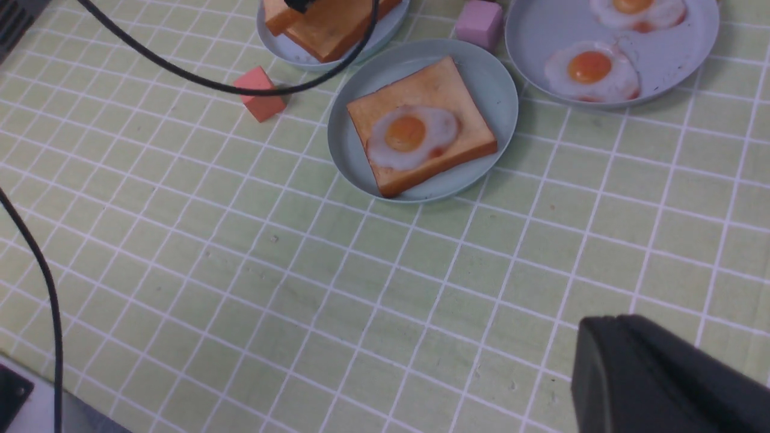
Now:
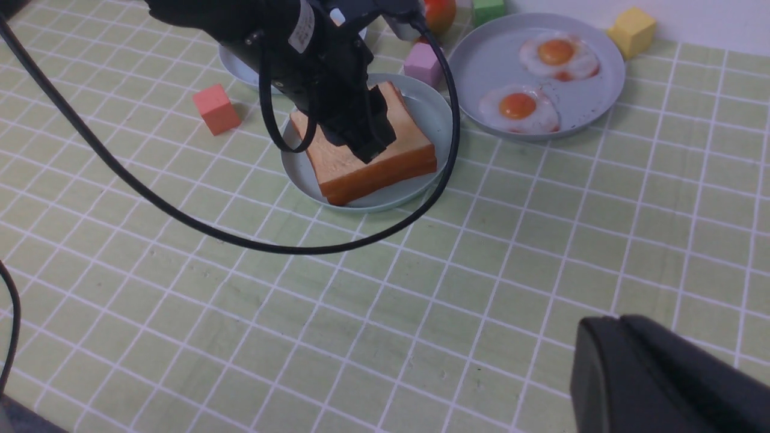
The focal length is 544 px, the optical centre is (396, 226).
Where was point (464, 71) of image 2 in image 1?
[525, 28]
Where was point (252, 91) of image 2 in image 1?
[293, 68]
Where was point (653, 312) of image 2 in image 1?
[753, 312]
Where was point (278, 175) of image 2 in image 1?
[327, 163]
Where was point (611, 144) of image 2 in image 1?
[703, 108]
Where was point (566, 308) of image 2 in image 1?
[651, 310]
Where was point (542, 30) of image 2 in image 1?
out of view
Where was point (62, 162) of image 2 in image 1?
[113, 160]
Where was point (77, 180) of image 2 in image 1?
[129, 178]
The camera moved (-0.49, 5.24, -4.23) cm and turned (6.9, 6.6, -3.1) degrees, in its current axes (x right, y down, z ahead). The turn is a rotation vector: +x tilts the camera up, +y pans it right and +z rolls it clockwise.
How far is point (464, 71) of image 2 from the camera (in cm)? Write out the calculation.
Match in image 1: (525, 28)
Lens distortion: small
Corrected for the turn = (525, 28) rotated by (-6.9, -6.6, 3.1) degrees = (465, 108)
Shift in y = 108 - 71 = 37 px
Pixels from centre = 108 - 226 = -118 px
Depth = (focal length · move down - pixels from centre · move ahead) / shift = (544 · 5.24 - (-118) · (-4.23)) / 37 = (2850.56 - 499.14) / 37 = 2351.42 / 37 = 63.6 cm
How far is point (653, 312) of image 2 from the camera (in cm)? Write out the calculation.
Match in image 1: (753, 312)
Lens distortion: small
Corrected for the turn = (753, 312) rotated by (-6.9, -6.6, 3.1) degrees = (671, 390)
Shift in y = 390 - 312 = 78 px
Pixels from centre = 390 - 226 = 164 px
Depth = (focal length · move down - pixels from centre · move ahead) / shift = (544 · 5.24 - 164 · (-4.23)) / 78 = (2850.56 - (-693.72)) / 78 = 3544.28 / 78 = 45.4 cm
